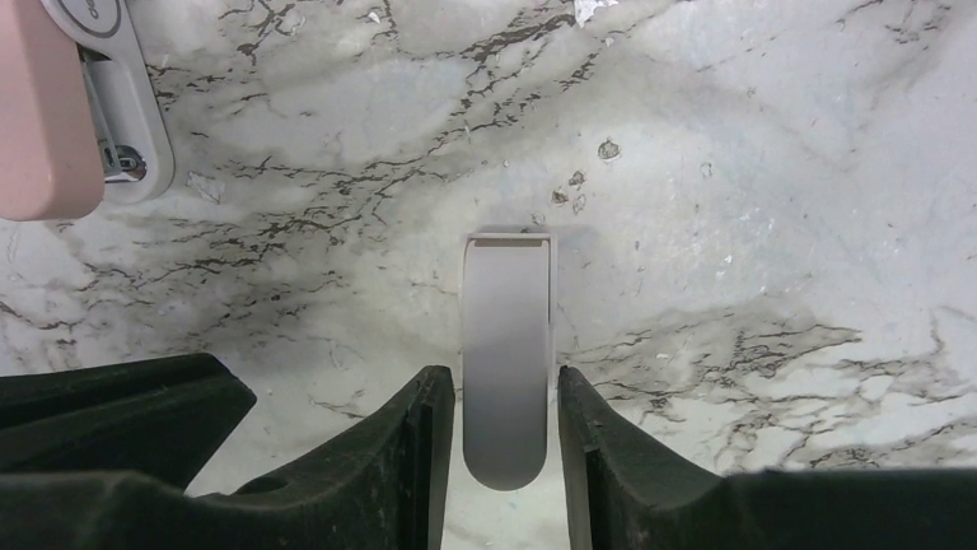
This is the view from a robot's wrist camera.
Q1. Distance from the end of the fingers to the pink stapler, please.
A1. 11.8 cm

